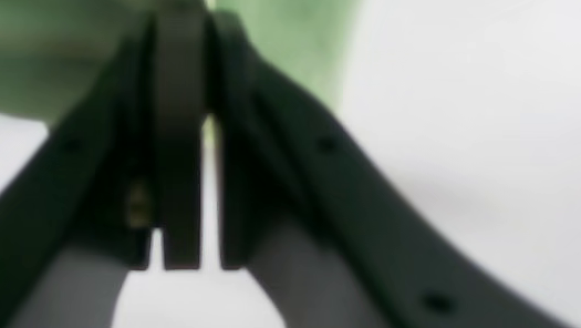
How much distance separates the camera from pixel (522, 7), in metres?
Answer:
around 0.155 metres
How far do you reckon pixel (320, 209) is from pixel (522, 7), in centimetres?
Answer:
around 10.6 centimetres
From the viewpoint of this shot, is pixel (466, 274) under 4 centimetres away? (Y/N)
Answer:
N
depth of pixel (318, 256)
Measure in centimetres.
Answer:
around 7.4 centimetres
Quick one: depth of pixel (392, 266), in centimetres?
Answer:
around 6.6 centimetres
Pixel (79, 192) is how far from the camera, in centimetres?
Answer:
around 7.2 centimetres
